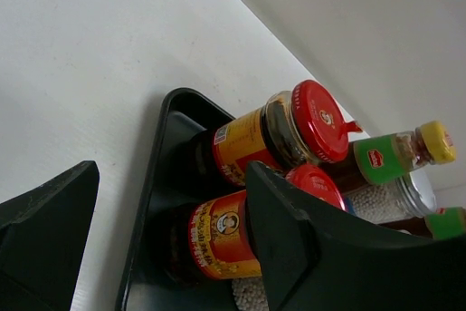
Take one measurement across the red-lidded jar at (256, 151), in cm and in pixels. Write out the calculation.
Physical span ≈ 13.1 cm
Endpoints: (199, 178), (340, 112)
Apparent span = √((340 − 199)² + (178 − 112)²) = 156 px
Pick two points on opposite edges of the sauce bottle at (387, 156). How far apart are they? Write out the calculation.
Physical span ≈ 3.6 cm
Endpoints: (382, 136), (393, 178)
Apparent span = √((393 − 382)² + (178 − 136)²) = 43 px
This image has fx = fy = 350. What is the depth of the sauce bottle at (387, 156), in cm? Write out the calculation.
Depth = focal length × physical span / apparent span = 350 × 3.6 / 43 = 29.3 cm
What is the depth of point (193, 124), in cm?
36.8
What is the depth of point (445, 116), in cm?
68.6
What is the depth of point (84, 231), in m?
0.131
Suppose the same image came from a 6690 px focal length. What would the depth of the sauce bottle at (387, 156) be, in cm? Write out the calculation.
Depth = focal length × physical span / apparent span = 6690 × 3.6 / 43 = 560.1 cm
